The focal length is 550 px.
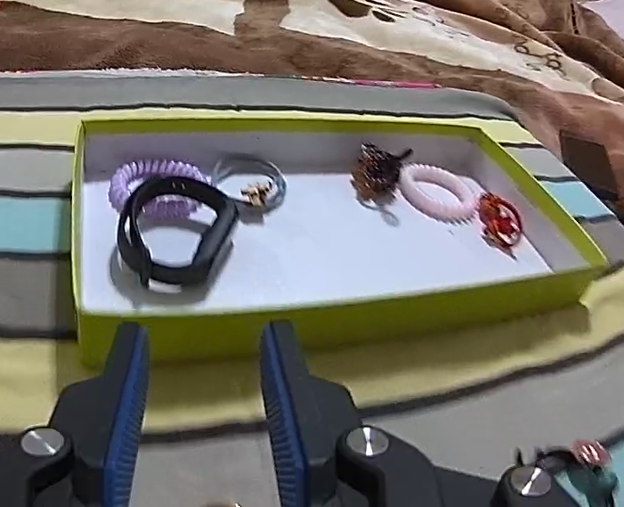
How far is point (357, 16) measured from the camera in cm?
83.8

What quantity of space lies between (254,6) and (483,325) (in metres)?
0.713

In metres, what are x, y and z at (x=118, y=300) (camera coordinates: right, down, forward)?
(-0.084, 0.022, 0.230)

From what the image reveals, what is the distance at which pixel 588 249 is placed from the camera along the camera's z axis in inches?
11.67

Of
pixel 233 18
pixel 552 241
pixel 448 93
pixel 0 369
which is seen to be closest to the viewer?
pixel 0 369

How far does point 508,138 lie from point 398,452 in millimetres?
430

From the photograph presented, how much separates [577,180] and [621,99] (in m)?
0.603

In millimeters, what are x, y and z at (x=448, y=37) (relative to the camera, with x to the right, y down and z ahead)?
(242, -351, 855)

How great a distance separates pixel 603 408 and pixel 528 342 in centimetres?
5.6

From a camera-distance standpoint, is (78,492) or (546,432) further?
(546,432)

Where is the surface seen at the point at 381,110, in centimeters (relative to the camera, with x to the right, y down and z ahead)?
(6.0, -11.5, 44.1)

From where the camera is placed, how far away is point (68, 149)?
31.4cm

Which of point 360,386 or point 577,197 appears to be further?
point 577,197

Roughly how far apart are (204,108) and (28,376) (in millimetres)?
249

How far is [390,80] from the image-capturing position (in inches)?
27.44

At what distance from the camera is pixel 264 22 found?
75.8cm

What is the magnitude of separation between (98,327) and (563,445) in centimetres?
20.8

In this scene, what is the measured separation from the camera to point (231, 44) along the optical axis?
0.651m

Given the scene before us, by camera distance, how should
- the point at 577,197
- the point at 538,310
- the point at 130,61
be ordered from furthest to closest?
the point at 130,61, the point at 577,197, the point at 538,310

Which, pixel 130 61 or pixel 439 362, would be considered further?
pixel 130 61

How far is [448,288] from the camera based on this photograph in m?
0.236

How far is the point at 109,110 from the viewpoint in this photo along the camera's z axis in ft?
1.173

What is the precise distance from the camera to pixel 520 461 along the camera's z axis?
21.4 cm
